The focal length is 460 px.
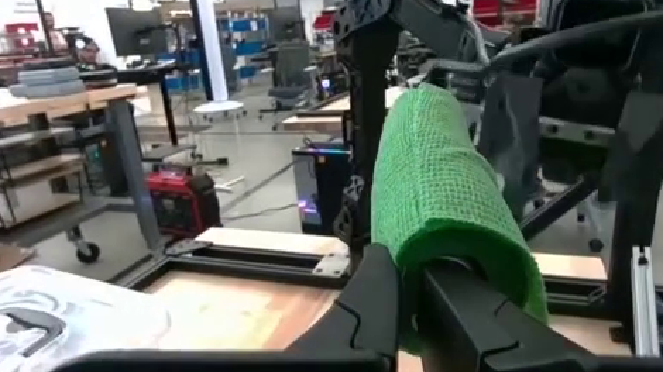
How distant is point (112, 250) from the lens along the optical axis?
3.010 metres

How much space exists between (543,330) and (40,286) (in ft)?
1.841

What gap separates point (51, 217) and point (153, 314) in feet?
8.050

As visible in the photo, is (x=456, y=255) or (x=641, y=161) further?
(x=641, y=161)

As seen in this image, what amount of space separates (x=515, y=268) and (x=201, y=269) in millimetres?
800

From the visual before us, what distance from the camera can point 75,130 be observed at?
9.005 feet

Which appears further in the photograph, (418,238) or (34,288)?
(34,288)

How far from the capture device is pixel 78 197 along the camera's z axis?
273.2 centimetres

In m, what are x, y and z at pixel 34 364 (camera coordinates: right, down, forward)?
(-0.238, 0.144, 0.382)

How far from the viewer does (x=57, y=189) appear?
2.682 meters

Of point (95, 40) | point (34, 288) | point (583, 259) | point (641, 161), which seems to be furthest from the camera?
point (95, 40)

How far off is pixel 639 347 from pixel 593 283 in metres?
0.138

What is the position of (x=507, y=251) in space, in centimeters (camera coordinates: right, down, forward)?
(3.7, 1.4, 9.3)

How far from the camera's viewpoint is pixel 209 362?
0.119 ft

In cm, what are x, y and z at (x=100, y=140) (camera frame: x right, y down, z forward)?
(-136.5, -27.2, 280.7)

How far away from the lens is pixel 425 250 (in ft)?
0.311

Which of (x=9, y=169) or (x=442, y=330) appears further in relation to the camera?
(x=9, y=169)

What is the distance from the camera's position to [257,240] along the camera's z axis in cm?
92.1

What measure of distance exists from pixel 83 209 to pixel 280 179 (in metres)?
1.691

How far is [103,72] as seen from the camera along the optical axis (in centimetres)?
225.7

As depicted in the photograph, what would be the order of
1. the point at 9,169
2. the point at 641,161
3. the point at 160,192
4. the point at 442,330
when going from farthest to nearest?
1. the point at 160,192
2. the point at 9,169
3. the point at 641,161
4. the point at 442,330

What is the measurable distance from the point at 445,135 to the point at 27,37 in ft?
16.214

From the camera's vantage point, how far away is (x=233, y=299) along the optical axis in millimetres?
734
